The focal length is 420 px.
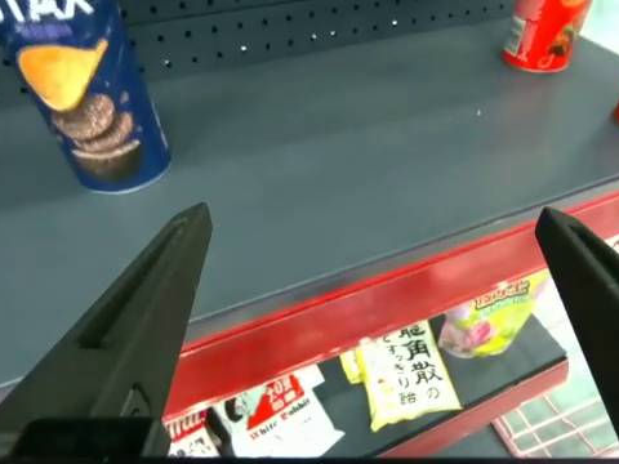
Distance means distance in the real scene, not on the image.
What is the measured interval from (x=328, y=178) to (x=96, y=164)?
154 millimetres

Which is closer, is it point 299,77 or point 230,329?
point 230,329

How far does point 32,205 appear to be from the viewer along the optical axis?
30.6cm

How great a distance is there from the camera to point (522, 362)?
626mm

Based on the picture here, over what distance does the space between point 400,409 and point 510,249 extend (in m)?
0.389

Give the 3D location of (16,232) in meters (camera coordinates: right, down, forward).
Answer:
(-0.188, 0.001, 0.288)

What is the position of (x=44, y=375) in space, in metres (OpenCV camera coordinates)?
(-0.045, 0.025, 0.076)

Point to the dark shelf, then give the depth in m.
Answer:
(319, 168), 0.314 m

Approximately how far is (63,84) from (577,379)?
125.8cm

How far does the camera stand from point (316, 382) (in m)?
0.601

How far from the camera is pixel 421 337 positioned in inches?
25.17

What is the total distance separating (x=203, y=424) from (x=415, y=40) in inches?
21.20

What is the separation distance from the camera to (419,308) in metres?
0.256

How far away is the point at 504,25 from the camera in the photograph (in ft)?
1.638

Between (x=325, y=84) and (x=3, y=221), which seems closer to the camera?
(x=3, y=221)

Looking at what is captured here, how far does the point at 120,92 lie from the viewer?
265 mm

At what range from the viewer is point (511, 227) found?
0.263m

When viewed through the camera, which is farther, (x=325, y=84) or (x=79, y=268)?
(x=325, y=84)
